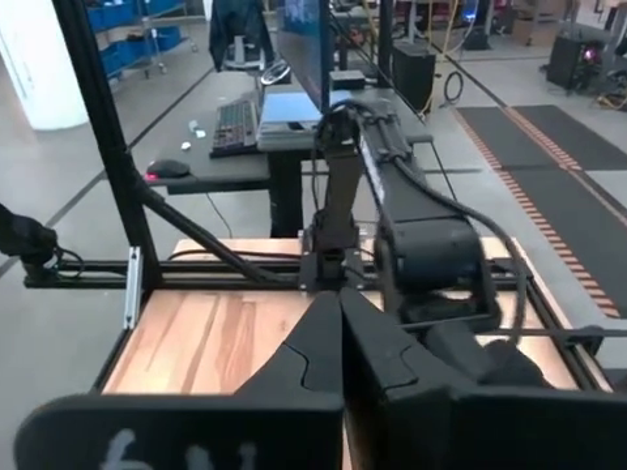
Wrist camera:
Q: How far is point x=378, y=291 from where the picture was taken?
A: About 0.84 m
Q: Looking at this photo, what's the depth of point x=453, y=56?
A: About 6.10 m
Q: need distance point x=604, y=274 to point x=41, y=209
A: About 3.64 m
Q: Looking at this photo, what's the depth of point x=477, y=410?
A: About 0.04 m
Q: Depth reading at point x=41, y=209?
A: About 3.05 m
